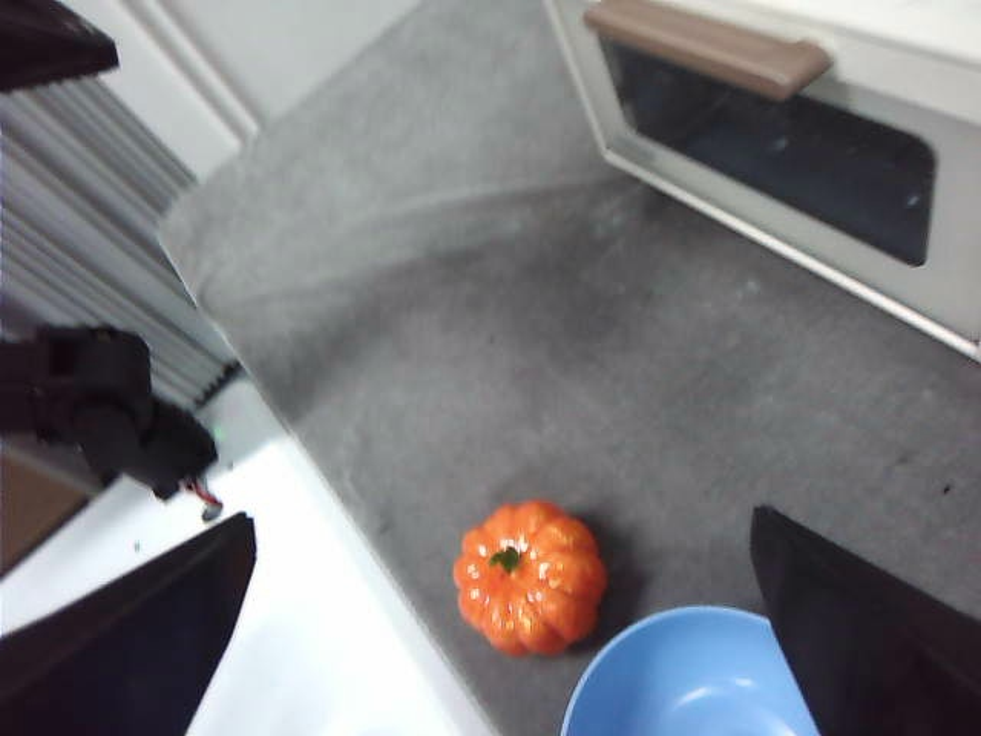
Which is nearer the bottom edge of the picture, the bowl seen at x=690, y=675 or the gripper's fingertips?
The bowl seen at x=690, y=675 is closer to the bottom edge than the gripper's fingertips.

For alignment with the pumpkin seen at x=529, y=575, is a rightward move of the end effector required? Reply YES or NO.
YES.

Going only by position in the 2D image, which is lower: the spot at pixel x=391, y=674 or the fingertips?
In the 2D image, the spot at pixel x=391, y=674 appears lower than the fingertips.

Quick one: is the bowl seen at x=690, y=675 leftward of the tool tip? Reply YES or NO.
NO.

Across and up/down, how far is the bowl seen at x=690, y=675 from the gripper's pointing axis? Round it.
It's 4 inches right and 8 inches down in the gripper's frame.

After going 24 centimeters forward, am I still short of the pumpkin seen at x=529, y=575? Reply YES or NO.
NO.

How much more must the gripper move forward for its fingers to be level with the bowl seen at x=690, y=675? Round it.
About 6 inches.

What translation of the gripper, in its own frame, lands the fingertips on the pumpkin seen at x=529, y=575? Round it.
Right: 1 inch, down: 6 inches, forward: 7 inches.

